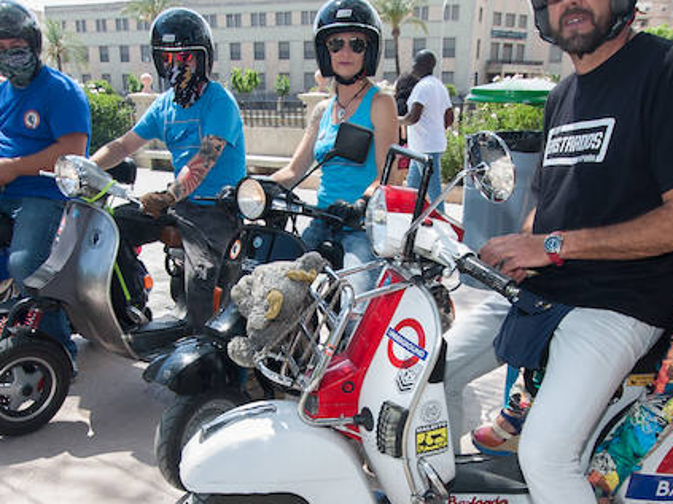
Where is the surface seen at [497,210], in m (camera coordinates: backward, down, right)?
(-5.84, -0.32, 1.30)

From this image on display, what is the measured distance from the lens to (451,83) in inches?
2321

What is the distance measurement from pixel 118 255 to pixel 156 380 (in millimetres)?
1180

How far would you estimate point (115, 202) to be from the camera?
377cm

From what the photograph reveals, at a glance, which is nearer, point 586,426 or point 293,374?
point 586,426

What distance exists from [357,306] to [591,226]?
27.9 inches

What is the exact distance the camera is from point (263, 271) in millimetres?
2241

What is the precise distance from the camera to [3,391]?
3.41m

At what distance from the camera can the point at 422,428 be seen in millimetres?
2156

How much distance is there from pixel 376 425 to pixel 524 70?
2513 inches

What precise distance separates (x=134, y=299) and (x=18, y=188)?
3.13 feet

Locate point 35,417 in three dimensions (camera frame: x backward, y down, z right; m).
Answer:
(-3.50, 0.86, -1.57)

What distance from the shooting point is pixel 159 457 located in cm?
281

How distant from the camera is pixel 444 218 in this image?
2334 mm

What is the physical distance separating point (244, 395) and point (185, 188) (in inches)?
45.5

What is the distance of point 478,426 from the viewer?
3.02 m

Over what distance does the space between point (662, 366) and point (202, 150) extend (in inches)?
96.0

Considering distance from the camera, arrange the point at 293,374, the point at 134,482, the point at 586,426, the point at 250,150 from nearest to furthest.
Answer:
the point at 586,426
the point at 293,374
the point at 134,482
the point at 250,150

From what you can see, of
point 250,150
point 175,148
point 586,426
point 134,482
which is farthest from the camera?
point 250,150

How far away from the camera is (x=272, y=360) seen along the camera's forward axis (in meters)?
2.45

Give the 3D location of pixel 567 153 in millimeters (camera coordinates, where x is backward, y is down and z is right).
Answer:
(-2084, -276, 659)

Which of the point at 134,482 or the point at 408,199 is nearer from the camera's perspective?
the point at 408,199

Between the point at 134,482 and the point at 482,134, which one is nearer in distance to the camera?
the point at 482,134
